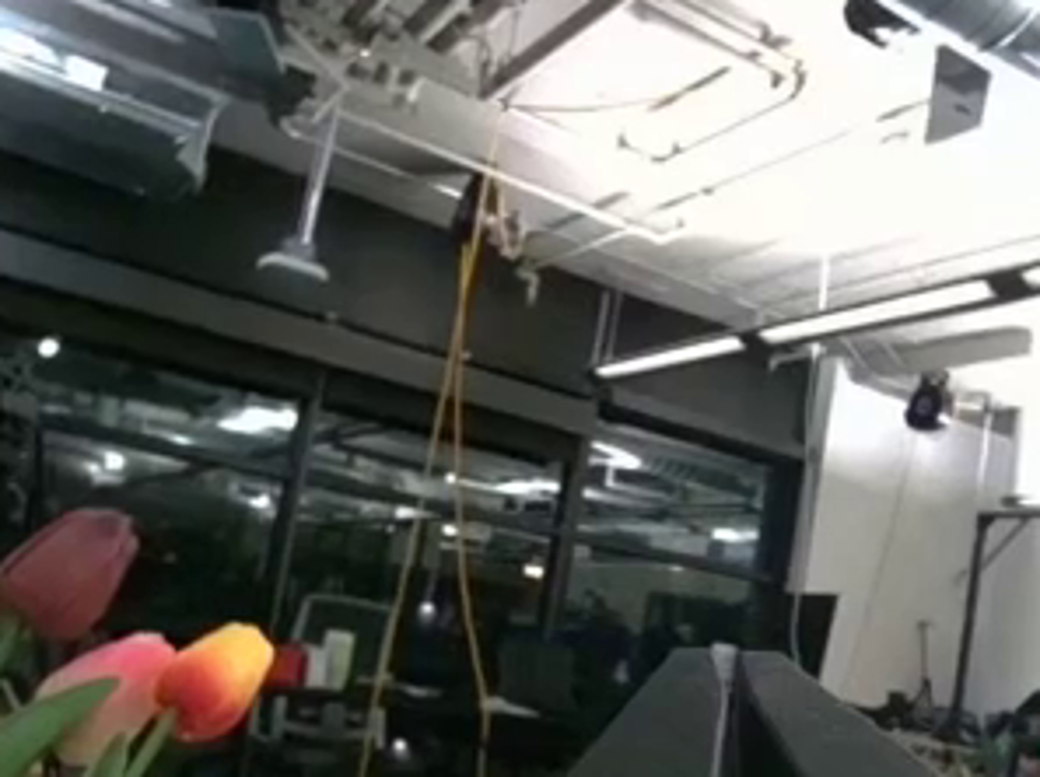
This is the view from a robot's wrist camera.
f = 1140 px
**Roughly how long would you say the dark maroon tulip at <64, 572> is? Tell me briefly.**
1.8 inches, roughly.

**To pick up the dark maroon tulip at <64, 572>, how wide is it across? Tell me briefly.**
Maybe 1.3 inches.

**Give the depth of the dark maroon tulip at <64, 572> relative to the camera. Tell me briefly.**
Depth: 14.8 inches.

